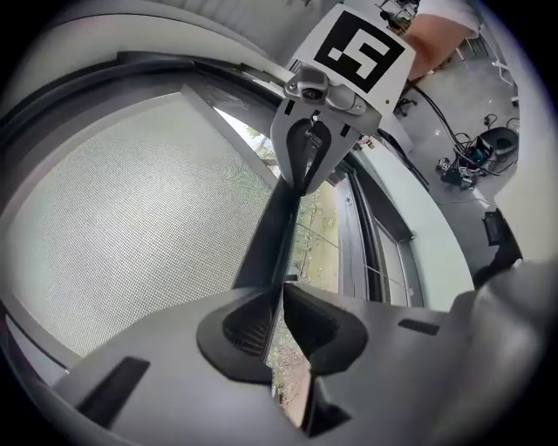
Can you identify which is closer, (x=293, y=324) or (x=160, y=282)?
(x=293, y=324)

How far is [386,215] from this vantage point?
1.943 ft

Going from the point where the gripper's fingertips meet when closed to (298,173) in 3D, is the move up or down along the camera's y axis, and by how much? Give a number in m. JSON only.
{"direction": "up", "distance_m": 0.114}

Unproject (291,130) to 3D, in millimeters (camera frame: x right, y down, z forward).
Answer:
(16, -103, 132)

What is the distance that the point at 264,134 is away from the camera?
468 mm

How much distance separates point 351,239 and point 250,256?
0.299 metres

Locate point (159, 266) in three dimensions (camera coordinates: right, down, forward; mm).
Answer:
(-253, 97, 220)

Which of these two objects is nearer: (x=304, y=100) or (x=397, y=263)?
(x=304, y=100)

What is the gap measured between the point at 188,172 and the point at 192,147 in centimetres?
9.7

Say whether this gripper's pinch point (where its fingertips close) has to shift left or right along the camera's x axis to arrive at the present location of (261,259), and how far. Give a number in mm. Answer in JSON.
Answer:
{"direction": "left", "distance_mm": 22}

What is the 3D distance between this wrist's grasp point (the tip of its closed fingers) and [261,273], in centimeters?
2.4

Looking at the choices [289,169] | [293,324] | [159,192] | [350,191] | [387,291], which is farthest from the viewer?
[350,191]

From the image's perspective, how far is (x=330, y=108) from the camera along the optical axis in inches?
4.01

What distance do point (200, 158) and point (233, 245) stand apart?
11.45 inches

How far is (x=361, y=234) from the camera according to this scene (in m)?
0.282

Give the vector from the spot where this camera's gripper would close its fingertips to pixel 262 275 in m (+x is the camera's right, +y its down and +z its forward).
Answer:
(-0.021, -0.003, 0.006)

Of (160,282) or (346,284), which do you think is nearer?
(160,282)

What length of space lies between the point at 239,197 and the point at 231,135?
265 mm

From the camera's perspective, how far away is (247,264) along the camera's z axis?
0.112 meters

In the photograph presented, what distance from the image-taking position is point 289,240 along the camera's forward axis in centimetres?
13.8

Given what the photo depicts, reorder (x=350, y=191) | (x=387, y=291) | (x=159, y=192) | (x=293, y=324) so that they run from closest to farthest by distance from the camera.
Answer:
(x=293, y=324) → (x=387, y=291) → (x=159, y=192) → (x=350, y=191)

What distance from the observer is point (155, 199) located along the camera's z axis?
24.2 centimetres

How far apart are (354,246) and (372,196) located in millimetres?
410

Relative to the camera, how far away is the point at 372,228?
277mm

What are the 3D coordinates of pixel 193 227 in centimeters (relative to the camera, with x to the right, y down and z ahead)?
(-21.3, 1.7, 30.1)

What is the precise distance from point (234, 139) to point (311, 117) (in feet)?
1.515

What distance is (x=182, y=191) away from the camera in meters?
0.299
